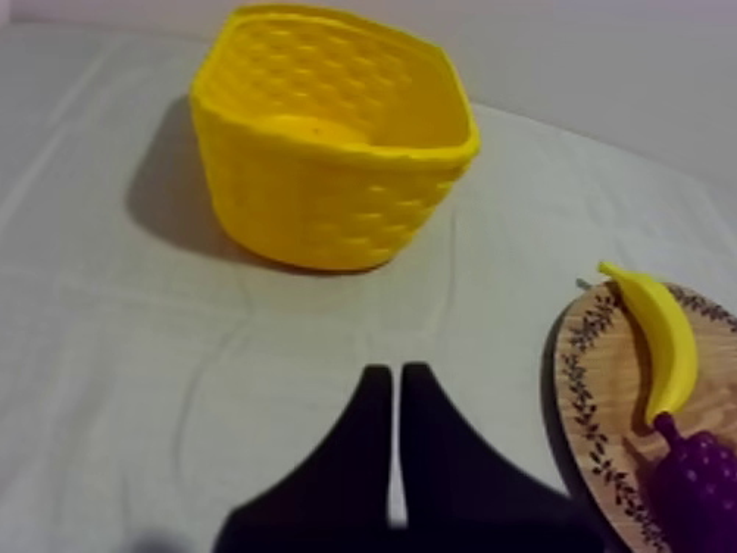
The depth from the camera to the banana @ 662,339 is 40.2 centimetres.
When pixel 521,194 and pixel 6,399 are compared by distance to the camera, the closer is pixel 6,399.
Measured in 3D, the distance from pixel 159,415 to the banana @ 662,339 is 36.4 centimetres.
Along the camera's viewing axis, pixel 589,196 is 60.1 centimetres out.
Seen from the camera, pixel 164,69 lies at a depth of 57.3 centimetres.
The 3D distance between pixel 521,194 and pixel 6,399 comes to 49.3 centimetres.
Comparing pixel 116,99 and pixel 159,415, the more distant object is pixel 116,99.
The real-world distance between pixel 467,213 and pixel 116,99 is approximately 36.7 centimetres.
